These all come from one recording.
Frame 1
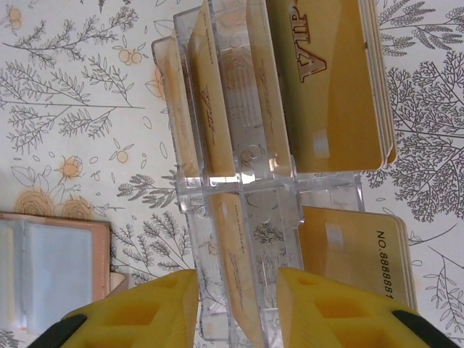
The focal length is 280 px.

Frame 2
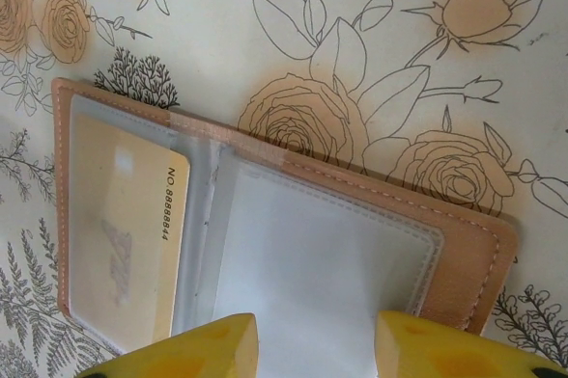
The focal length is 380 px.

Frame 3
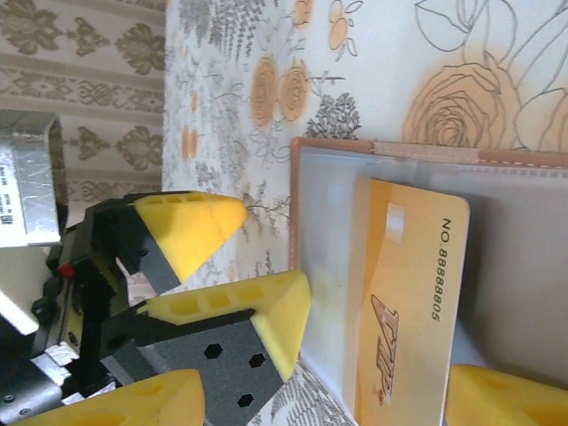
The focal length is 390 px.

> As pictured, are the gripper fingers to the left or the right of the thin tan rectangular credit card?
Left
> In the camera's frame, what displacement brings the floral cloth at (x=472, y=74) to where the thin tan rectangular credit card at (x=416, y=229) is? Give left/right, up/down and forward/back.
Left 0.015 metres; down 0.042 metres; back 0.001 metres
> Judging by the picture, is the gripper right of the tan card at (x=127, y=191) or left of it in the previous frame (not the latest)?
Right
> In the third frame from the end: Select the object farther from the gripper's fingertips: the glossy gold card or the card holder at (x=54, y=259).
The card holder
